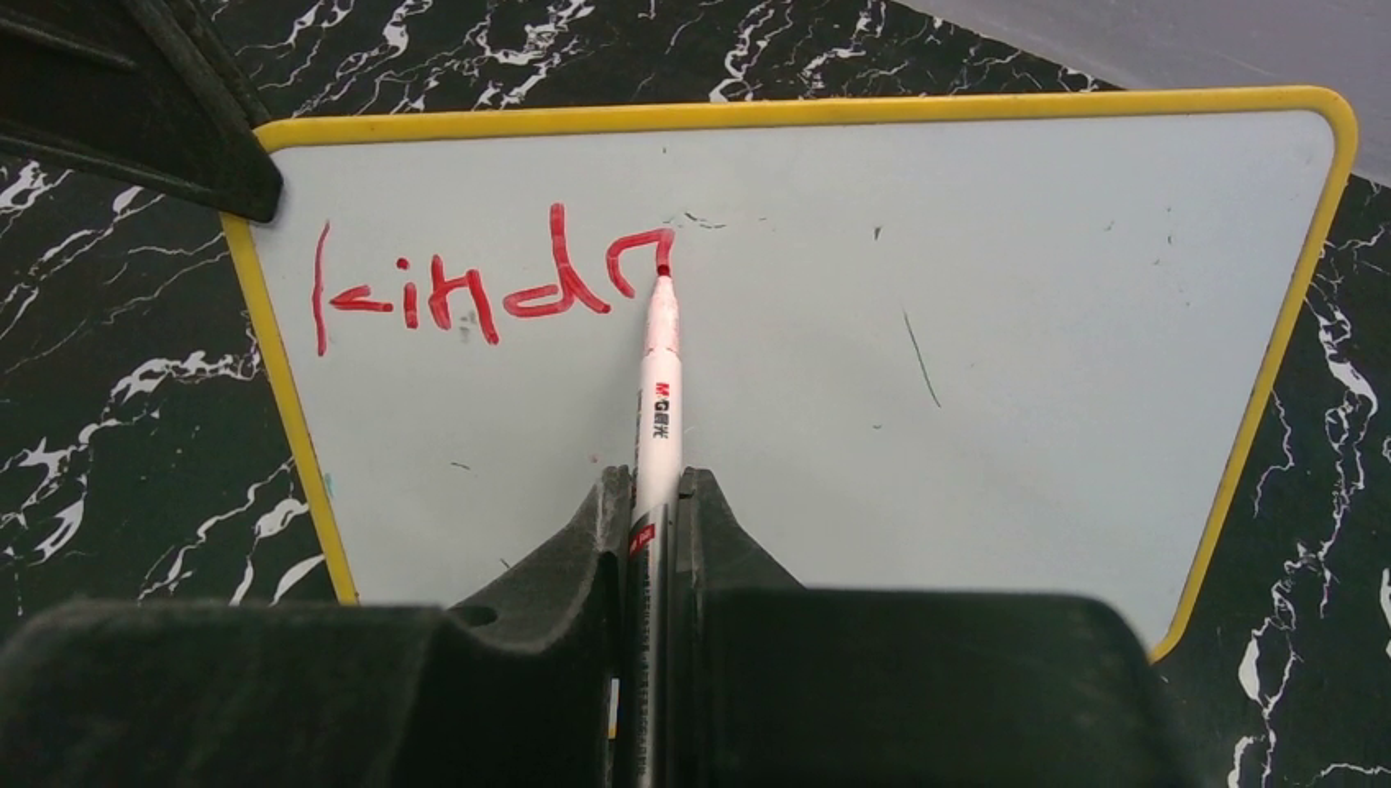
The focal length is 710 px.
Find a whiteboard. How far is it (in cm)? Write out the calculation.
Position in the image: (993, 278)
Endpoints: (277, 396), (1274, 369)
Apparent size = √((1274 - 277)² + (396 - 369)²) = 997 px
Physical size ≈ 28.9 cm
Depth = focal length · physical size / apparent size = 710 · 28.9 / 997 = 20.6 cm
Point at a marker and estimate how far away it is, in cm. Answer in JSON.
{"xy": [658, 463], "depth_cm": 14.2}
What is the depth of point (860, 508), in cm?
22.3
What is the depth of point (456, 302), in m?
0.179
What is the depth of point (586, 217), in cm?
17.4
